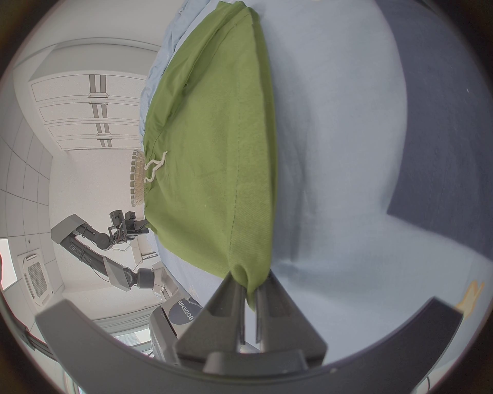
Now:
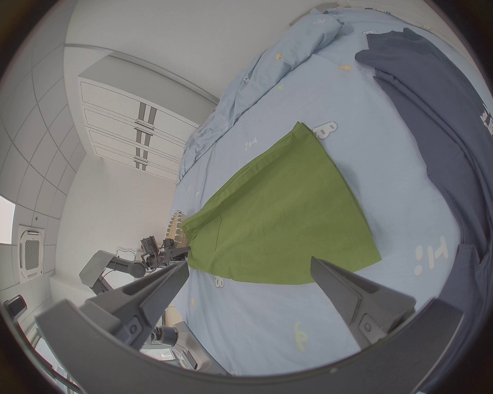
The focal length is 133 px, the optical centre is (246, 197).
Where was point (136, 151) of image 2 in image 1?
[98, 128]
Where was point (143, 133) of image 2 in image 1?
[99, 105]
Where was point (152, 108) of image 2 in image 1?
[101, 76]
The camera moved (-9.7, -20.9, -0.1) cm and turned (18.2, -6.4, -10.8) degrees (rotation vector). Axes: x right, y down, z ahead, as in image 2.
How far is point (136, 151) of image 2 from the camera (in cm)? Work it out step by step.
Match in image 1: (98, 128)
Lens distortion: too large to triangulate
Estimated depth: about 154.5 cm
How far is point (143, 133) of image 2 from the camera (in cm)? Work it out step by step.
Match in image 1: (99, 105)
Lens distortion: too large to triangulate
Estimated depth: about 124.9 cm
